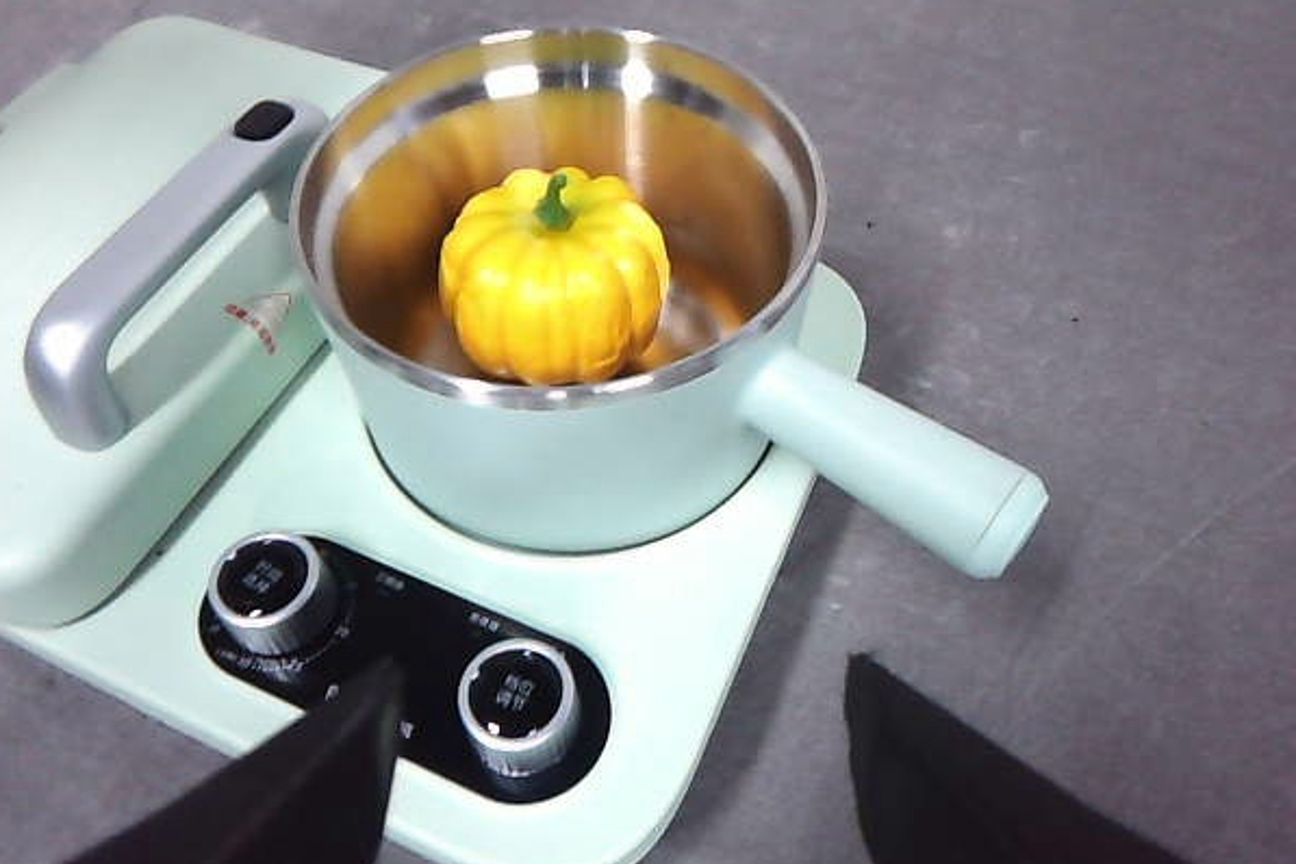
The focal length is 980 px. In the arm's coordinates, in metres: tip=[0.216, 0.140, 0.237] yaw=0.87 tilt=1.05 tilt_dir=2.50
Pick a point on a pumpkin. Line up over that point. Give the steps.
Pumpkin: pixel (554, 278)
Going straight down, the gripper lands: below the picture
Offset right in the picture ~ -0.031 m
Offset up in the picture ~ 0.191 m
Picture right, in the arm's axes = (cos(yaw), sin(yaw)) = (cos(0.87), sin(0.87)) = (0.645, 0.764)
Picture up, in the arm's axes = (-sin(yaw), cos(yaw)) = (-0.764, 0.645)
Move = offset right * picture right + offset up * picture up = -0.031 * (0.645, 0.764) + 0.191 * (-0.764, 0.645) = (-0.166, 0.100) m
New position = tip + move = (0.216, 0.140) + (-0.166, 0.100) = (0.050, 0.240) m
Distance to move = sqrt((-0.166)**2 + 0.100**2) = 0.194 m
Lined up before moving (within 0.02 m)? 0.194 >= 0.02, so no
